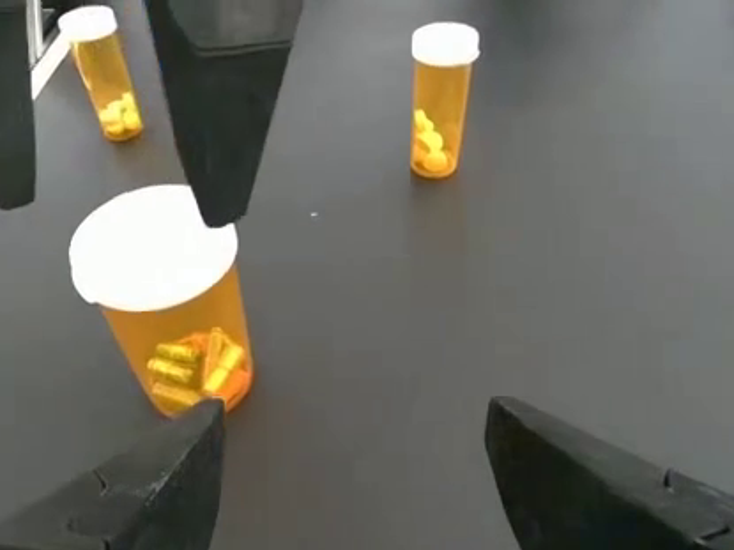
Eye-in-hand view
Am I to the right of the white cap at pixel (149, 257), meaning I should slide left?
yes
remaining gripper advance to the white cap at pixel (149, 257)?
roughly 0.054 m
